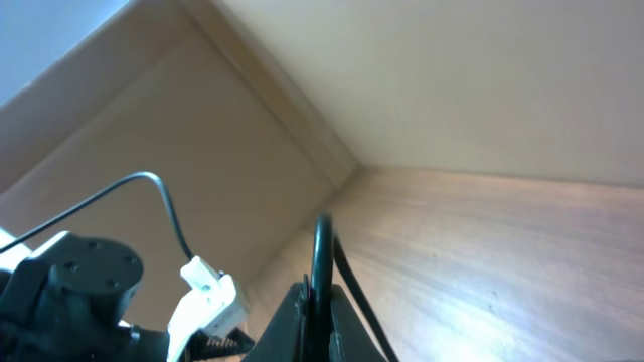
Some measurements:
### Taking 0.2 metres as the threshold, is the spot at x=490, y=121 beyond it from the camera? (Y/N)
Y

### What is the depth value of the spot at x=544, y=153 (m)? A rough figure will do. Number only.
0.48

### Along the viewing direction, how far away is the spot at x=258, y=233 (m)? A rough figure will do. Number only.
0.97

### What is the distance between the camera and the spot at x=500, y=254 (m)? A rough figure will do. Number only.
0.47

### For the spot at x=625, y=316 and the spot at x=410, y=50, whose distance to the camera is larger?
spot at x=410, y=50

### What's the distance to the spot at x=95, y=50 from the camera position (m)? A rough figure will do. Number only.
0.80

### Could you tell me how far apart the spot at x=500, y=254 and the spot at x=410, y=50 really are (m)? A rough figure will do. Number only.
0.34

